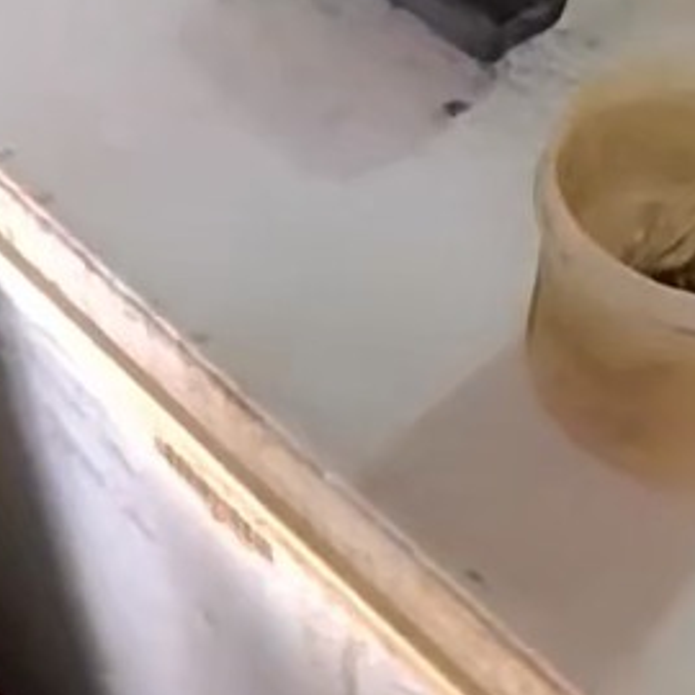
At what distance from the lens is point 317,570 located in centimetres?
49.1

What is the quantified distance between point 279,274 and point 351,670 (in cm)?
15.1

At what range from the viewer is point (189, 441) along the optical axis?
1.719ft

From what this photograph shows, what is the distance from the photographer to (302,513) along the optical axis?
1.558 ft

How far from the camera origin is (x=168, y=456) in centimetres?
54.8

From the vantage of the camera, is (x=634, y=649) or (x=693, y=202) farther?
(x=693, y=202)

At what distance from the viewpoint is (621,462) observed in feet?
1.435

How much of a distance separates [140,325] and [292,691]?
0.583 ft

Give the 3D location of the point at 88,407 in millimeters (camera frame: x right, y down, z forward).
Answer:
(-105, 24, 598)

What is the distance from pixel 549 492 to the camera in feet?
1.444

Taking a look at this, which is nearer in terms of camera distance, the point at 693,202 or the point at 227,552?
the point at 693,202

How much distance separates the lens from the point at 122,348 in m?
0.520

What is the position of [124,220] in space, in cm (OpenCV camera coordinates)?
(-8.2, -4.7, 53.8)

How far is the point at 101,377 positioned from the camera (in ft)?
1.836

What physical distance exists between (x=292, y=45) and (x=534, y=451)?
0.215 meters

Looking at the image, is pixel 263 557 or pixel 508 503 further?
pixel 263 557

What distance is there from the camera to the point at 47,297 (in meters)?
0.565

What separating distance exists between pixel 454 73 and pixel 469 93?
0.40 inches

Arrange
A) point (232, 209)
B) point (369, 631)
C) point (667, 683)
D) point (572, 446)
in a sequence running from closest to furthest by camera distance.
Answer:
point (667, 683) → point (572, 446) → point (369, 631) → point (232, 209)

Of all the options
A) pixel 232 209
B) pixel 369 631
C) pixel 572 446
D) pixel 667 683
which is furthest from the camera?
pixel 232 209

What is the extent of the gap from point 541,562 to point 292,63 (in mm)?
237

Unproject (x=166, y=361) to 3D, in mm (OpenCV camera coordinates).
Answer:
(-61, 5, 497)

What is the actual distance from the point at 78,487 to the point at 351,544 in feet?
0.761
